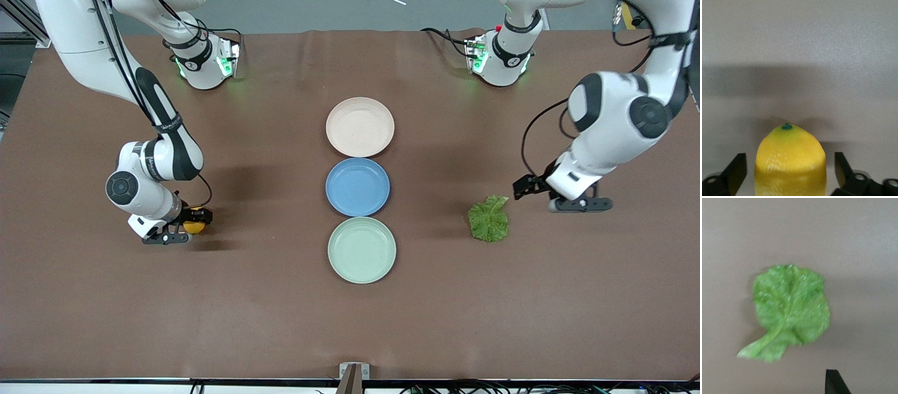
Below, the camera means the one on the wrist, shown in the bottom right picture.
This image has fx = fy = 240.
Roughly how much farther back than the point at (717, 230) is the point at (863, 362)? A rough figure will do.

about 7 cm

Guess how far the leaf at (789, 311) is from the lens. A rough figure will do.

about 35 cm

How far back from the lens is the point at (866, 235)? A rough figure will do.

about 38 cm

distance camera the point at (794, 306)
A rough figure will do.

about 36 cm

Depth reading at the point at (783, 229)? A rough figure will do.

about 35 cm

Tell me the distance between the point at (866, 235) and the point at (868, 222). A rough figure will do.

about 2 cm

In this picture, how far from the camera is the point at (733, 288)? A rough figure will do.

about 35 cm

